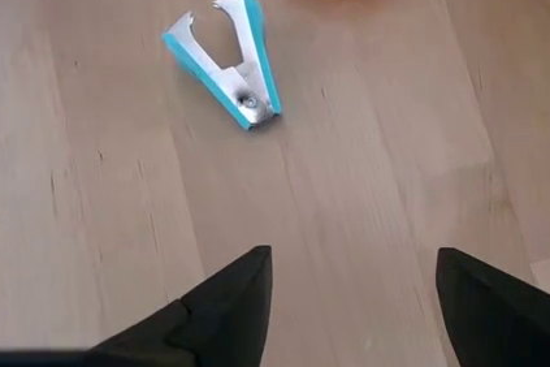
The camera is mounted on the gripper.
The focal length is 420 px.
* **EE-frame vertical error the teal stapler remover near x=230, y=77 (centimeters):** 4 up
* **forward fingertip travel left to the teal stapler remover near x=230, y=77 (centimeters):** 9
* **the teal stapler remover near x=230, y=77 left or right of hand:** left
